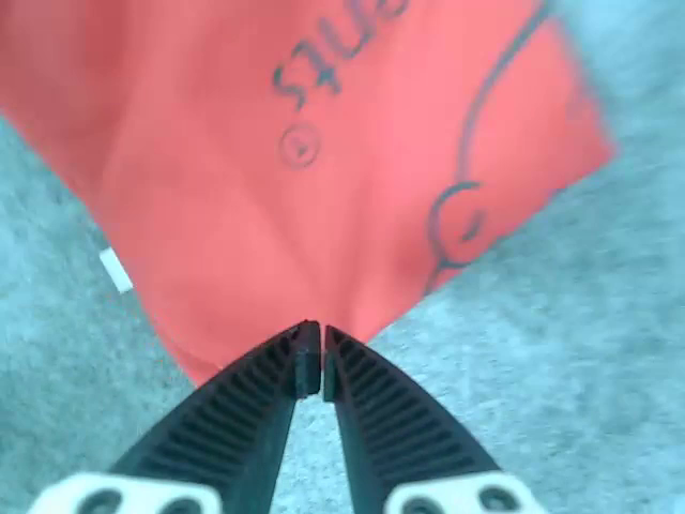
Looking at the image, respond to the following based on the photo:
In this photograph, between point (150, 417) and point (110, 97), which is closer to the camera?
point (110, 97)

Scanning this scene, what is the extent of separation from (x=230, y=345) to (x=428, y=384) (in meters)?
0.08

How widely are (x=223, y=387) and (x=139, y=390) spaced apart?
11.3cm

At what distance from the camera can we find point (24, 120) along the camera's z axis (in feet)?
0.50

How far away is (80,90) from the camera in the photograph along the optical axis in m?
0.15

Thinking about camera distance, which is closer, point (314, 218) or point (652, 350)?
point (314, 218)

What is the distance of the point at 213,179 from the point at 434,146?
7.2 cm

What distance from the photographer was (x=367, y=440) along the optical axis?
0.09 m

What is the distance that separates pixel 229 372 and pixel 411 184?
8.5 cm

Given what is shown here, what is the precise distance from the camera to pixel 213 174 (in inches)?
6.22

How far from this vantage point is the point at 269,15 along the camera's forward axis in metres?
0.14

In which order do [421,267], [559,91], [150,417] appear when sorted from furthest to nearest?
[150,417], [421,267], [559,91]

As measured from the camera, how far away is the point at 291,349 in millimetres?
118

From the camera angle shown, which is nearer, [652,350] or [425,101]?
[425,101]

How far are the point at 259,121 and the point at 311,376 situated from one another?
81 millimetres

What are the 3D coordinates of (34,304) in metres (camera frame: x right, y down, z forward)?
(-0.117, 0.017, 0.178)

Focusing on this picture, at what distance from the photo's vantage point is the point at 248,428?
0.09 meters

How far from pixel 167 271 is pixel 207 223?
2.5 cm

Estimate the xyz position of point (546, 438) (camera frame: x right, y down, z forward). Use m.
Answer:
(0.081, 0.076, 0.204)

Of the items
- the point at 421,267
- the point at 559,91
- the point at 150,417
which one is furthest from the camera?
the point at 150,417

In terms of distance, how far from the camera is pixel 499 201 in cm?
16.2

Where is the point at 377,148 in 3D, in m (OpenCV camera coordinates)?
(0.008, -0.035, 0.153)

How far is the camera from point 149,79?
14.6cm
